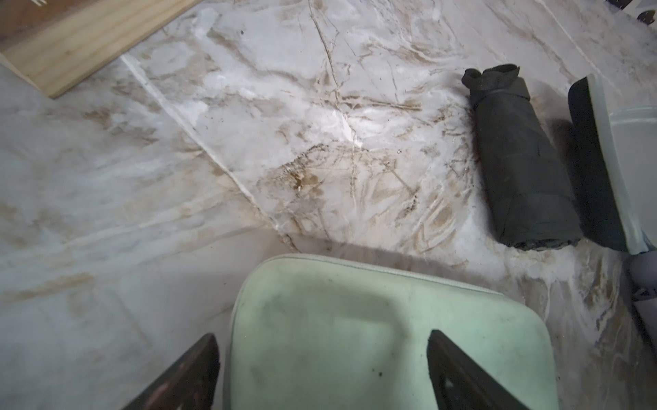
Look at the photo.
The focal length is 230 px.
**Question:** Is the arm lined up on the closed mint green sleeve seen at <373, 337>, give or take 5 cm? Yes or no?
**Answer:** Yes.

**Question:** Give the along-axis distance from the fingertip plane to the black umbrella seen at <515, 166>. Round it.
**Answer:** 11 cm.

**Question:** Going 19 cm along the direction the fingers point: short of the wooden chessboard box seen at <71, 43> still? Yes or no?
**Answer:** No.

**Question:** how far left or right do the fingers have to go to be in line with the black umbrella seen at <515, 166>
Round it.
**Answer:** Right 15 cm.

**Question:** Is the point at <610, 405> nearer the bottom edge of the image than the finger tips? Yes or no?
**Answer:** Yes.

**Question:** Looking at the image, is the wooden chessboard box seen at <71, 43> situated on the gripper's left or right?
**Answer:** Left.

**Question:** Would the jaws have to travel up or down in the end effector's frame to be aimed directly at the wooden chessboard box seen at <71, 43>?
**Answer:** Up.

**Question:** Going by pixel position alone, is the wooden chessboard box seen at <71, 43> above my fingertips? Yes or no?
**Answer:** Yes.

